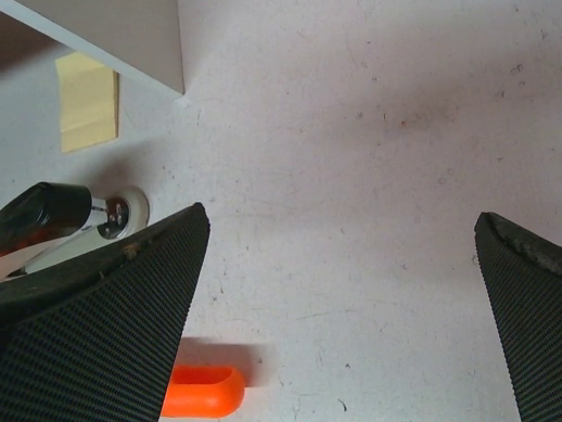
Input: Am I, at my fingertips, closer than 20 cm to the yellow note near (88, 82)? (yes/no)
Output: no
